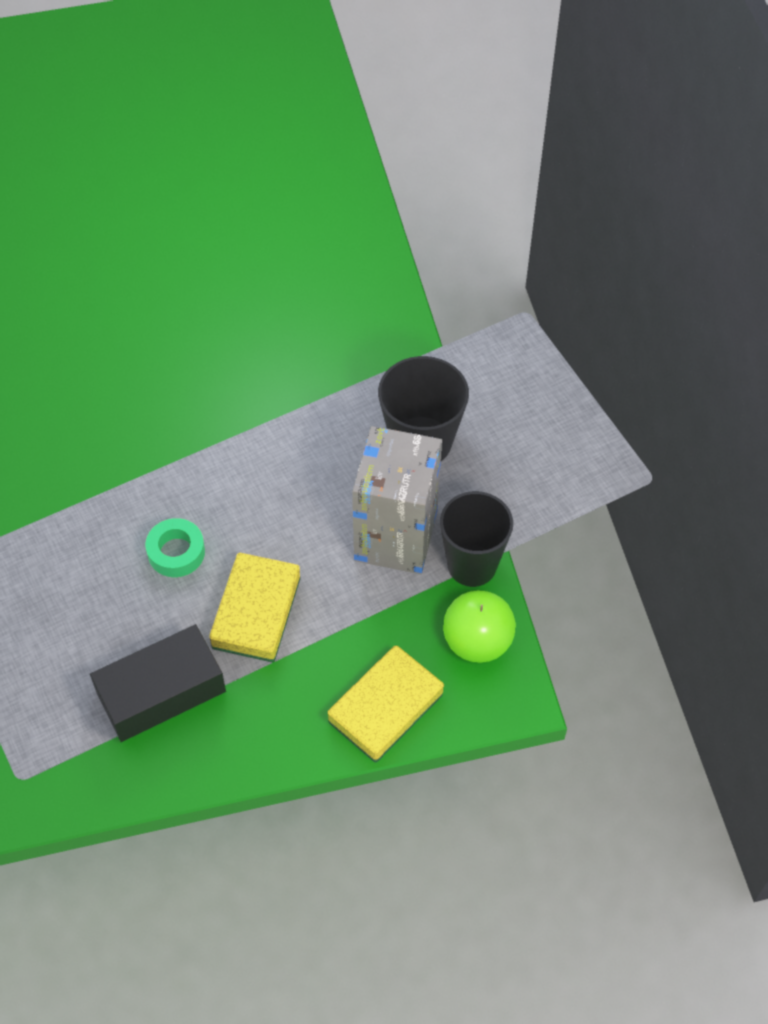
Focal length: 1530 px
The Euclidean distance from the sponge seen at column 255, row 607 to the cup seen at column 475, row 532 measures 0.2 m.
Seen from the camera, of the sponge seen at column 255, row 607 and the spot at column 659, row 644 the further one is the spot at column 659, row 644.
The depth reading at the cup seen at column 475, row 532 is 1.5 m.
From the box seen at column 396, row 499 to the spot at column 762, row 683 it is 0.7 m.
